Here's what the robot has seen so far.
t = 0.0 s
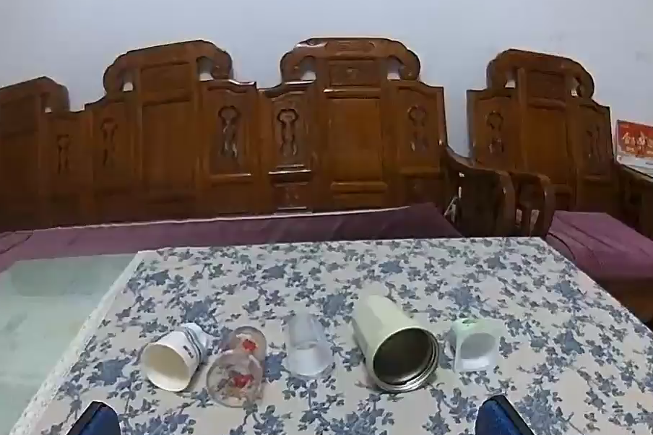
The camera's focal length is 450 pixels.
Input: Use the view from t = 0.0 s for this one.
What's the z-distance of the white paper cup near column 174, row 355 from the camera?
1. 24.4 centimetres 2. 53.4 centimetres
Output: 2.
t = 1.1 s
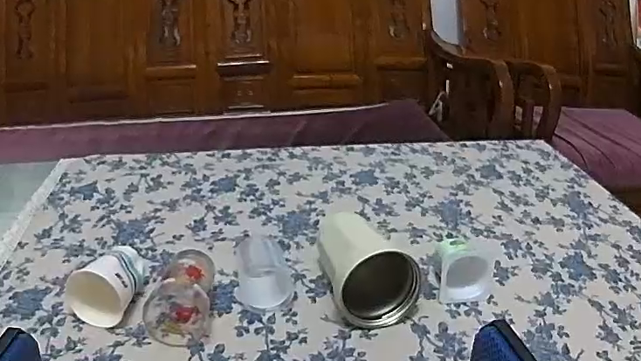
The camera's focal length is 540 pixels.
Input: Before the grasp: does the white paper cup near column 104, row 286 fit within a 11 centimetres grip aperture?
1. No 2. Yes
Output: 2.
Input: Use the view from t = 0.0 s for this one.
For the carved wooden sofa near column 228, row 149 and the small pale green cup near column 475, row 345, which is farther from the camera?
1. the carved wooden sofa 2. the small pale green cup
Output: 1.
